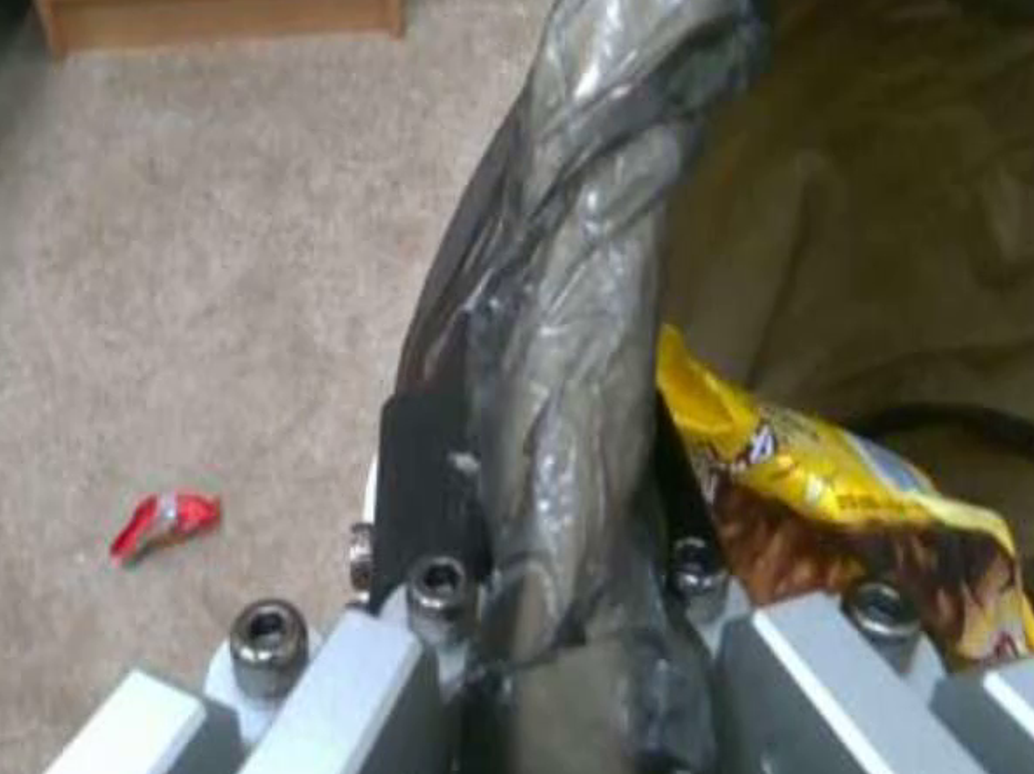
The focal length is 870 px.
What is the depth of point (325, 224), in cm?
78.4
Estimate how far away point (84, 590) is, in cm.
58.6
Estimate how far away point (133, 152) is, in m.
0.854
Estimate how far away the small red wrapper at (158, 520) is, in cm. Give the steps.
Real size: about 7.4 cm
Edges: (113, 539), (217, 497)
Apparent size = sqrt((217 - 113)^2 + (539 - 497)^2) = 112 px
Distance = focal length * real size / apparent size = 870 * 7.4 / 112 = 57.5 cm
